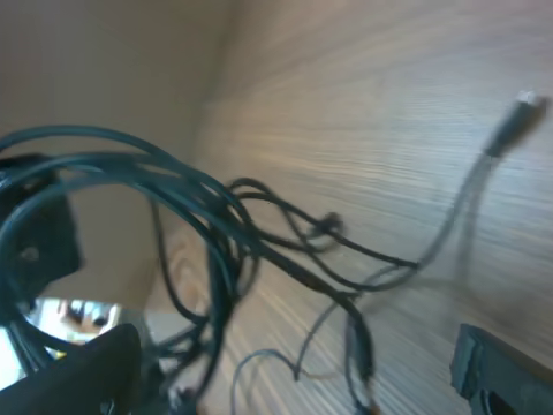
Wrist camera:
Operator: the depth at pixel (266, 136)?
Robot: Roughly 517 mm
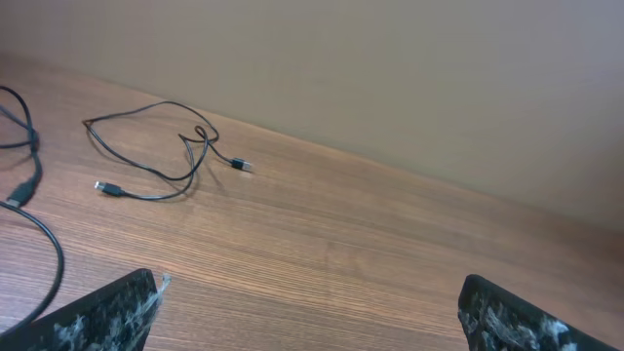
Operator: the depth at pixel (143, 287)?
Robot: Roughly 88 mm
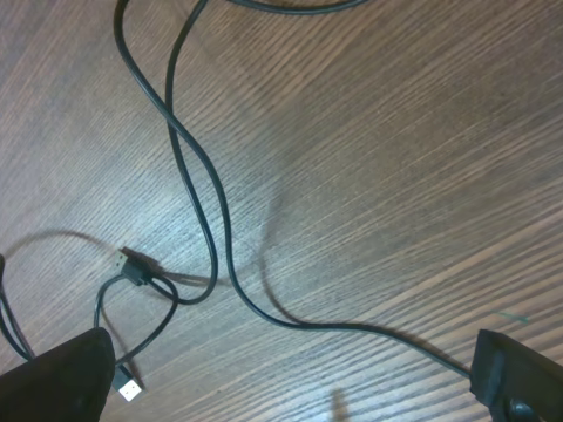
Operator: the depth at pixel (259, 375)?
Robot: Roughly 259 mm
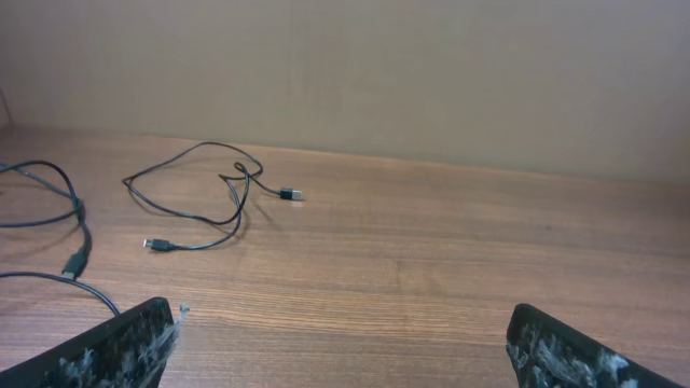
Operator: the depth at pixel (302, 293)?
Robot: Roughly 332 mm
